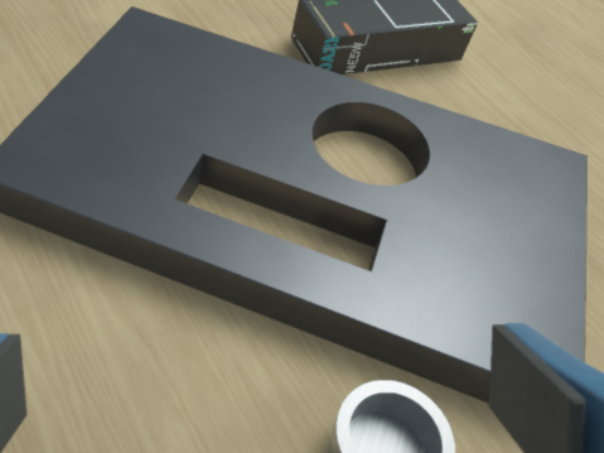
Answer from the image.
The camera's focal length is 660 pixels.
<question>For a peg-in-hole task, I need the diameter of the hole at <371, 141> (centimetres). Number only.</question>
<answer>4.9</answer>
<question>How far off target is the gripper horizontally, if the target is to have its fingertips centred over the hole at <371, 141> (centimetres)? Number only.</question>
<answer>14.7</answer>
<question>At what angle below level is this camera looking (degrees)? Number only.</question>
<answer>49</answer>
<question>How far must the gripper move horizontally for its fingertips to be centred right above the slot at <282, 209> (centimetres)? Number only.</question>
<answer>9.7</answer>
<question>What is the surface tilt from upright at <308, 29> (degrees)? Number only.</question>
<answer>0</answer>
